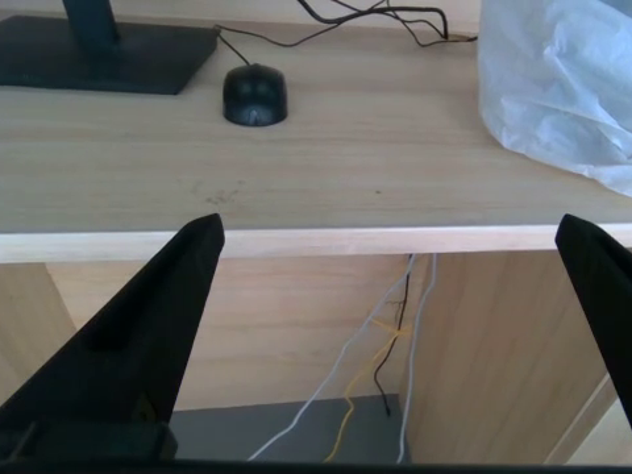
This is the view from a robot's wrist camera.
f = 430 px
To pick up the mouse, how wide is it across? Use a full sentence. The mouse is roughly 0.048 metres across.
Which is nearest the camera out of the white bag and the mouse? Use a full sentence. Out of the white bag and the mouse, closest to the camera is the white bag.
